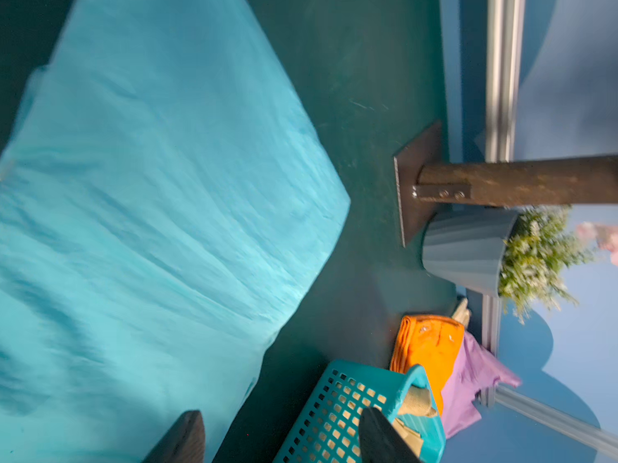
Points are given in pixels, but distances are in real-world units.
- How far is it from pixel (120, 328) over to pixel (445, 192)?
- 40.5 cm
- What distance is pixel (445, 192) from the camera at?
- 40.7 cm
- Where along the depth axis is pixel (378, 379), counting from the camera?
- 29.9 cm
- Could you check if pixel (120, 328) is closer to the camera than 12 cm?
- no
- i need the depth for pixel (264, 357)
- 27.8 cm
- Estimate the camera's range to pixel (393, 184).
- 39.6 cm
